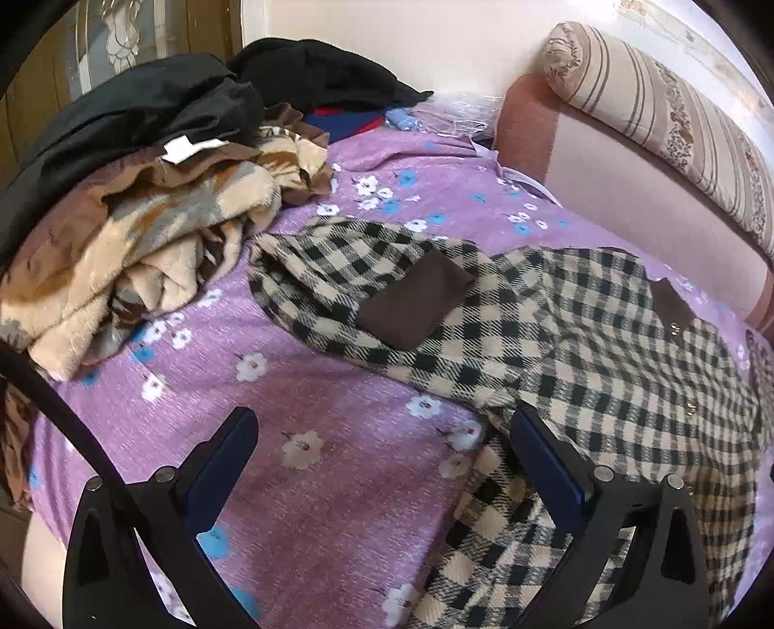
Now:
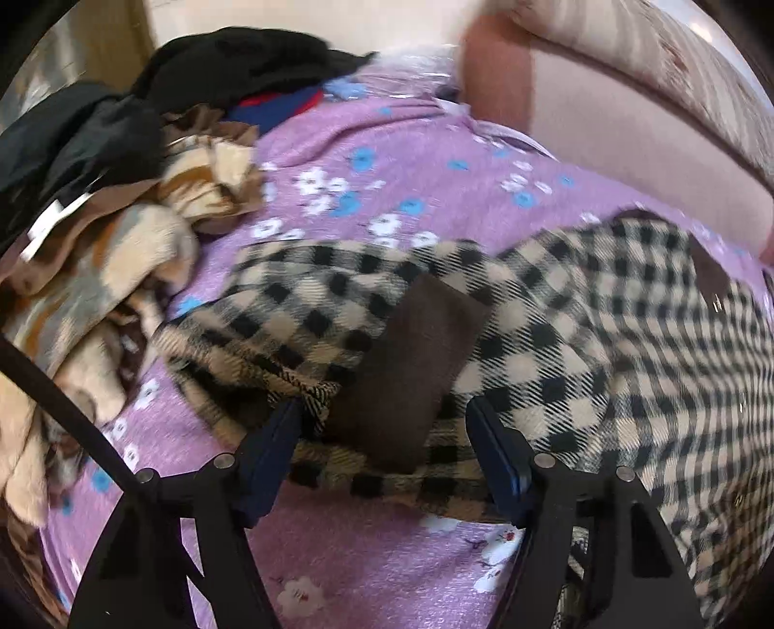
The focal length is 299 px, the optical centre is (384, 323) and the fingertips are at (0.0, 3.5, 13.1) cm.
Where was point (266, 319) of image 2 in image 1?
[329, 253]
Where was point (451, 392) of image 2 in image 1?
[442, 324]
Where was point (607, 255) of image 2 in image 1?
[572, 268]
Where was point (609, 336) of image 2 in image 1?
[564, 323]
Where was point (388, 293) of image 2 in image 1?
[411, 255]
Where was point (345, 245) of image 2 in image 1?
[388, 226]
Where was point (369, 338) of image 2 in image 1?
[394, 279]
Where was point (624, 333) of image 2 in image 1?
[578, 324]
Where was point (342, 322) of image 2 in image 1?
[377, 270]
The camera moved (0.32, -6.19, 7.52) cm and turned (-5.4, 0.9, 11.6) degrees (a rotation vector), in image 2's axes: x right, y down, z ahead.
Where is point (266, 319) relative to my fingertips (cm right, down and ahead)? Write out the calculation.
In image 1: (329, 253)
Lens distortion: small
Corrected for the turn = (329, 253) rotated by (5.4, -0.9, -11.6) degrees = (306, 236)
Shift in y = 236 − 319 = -83 px
Pixels from centre = 236 − 323 = -87 px
Depth = (focal length × move down − pixels from centre × move ahead) / shift = (299 × (-6.19) − (-87) × 7.52) / (-83) = (-1850.81 − (-654.24)) / (-83) = -1196.57 / (-83) = 14.4 cm
Right of the camera ≈ -6.0 cm
Down from the camera ≈ -0.2 cm
Offset = (right, down, depth) − fingertips = (-6.0, -0.2, 14.4) − (0.0, 3.5, 13.1) = (-6.0, -3.7, 1.3) cm
Between the fingers? no
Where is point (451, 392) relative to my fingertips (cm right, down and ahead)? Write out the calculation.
In image 1: (442, 324)
Lens distortion: small
Corrected for the turn = (442, 324) rotated by (5.4, -0.9, -11.6) degrees = (434, 285)
Shift in y = 285 − 392 = -107 px
Pixels from centre = 285 − 323 = -38 px
Depth = (focal length × move down − pixels from centre × move ahead) / shift = (299 × (-6.19) − (-38) × 7.52) / (-107) = (-1850.81 − (-285.76)) / (-107) = -1565.05 / (-107) = 14.6 cm
Right of the camera ≈ 3.4 cm
Down from the camera ≈ 3.5 cm
Offset = (right, down, depth) − fingertips = (3.4, 3.5, 14.6) − (0.0, 3.5, 13.1) = (3.4, 0.0, 1.5) cm
Between the fingers? maybe
